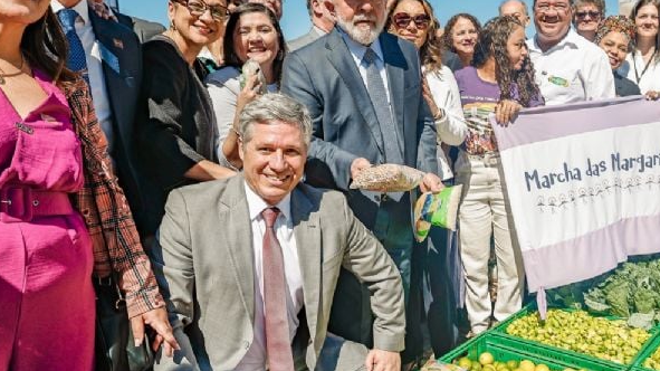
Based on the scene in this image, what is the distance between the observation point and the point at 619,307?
4.33 meters

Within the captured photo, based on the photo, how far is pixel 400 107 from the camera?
12.3 ft

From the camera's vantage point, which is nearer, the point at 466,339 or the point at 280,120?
the point at 280,120

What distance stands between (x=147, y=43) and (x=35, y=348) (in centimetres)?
174

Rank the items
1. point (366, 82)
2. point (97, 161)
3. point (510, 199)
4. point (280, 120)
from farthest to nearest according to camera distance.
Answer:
point (510, 199) → point (366, 82) → point (280, 120) → point (97, 161)

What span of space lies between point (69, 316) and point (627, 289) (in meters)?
4.20

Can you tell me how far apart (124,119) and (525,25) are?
3857 mm

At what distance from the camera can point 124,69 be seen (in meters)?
2.82

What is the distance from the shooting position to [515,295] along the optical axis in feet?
15.8

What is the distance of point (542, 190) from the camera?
4481 mm

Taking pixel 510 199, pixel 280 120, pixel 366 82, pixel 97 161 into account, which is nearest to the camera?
pixel 97 161

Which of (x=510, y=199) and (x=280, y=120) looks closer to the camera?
(x=280, y=120)

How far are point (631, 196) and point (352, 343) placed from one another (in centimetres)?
327

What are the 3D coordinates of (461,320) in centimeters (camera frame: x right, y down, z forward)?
(131, 133, 531)

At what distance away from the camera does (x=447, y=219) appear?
375 cm

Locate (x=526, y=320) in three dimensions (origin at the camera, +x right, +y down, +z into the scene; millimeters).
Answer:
(1602, 1094, 4305)

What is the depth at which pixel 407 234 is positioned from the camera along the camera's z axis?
380 cm

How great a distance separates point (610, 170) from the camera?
15.7 ft

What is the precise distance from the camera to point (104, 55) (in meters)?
2.74

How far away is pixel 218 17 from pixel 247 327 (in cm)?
189

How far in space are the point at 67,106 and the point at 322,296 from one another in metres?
1.52

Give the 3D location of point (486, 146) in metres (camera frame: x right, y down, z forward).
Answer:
(1.33, -0.33, 4.55)

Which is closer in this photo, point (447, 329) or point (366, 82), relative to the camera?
point (366, 82)
